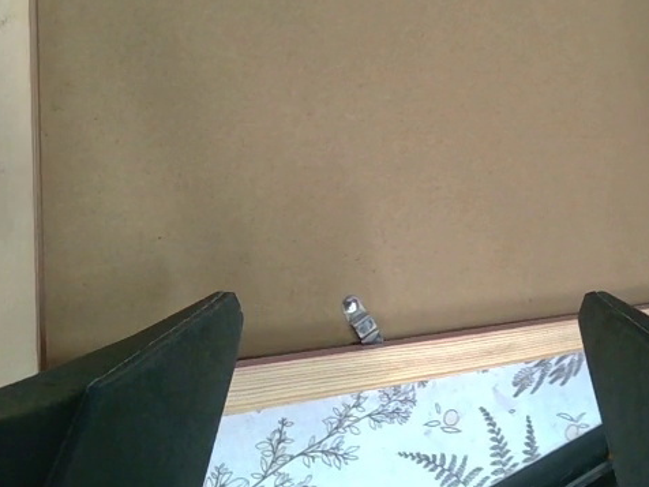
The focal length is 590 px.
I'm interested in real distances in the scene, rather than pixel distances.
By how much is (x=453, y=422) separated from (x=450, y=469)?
0.020m

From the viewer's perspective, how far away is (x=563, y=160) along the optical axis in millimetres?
272

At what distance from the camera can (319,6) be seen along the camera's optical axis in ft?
0.755

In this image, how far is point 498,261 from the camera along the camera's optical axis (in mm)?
259

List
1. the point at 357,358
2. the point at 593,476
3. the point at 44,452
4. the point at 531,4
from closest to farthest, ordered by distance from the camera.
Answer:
the point at 44,452 < the point at 357,358 < the point at 531,4 < the point at 593,476

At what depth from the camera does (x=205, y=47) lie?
21.6 cm

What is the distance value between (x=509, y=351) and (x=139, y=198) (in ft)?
0.504

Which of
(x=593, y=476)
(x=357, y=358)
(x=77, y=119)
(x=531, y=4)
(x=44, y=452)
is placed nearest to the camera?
(x=44, y=452)

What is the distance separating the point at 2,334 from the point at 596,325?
165 mm

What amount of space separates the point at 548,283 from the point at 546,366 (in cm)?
4.0

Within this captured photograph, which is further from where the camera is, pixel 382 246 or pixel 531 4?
pixel 531 4

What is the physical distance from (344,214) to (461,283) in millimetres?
62

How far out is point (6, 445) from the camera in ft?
0.234

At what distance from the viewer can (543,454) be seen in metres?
0.270

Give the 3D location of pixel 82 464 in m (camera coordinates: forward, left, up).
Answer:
(0.086, 0.032, -0.030)

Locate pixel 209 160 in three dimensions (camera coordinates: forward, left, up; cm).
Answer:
(21.7, 4.0, 3.0)

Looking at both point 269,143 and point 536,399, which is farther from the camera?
point 536,399

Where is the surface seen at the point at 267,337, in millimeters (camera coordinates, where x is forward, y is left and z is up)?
(223, 20, -34)

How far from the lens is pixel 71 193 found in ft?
0.662

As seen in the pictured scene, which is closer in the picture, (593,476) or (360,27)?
(360,27)

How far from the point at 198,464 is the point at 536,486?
0.207 metres

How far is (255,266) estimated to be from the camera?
0.729ft

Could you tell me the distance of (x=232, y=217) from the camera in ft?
0.720
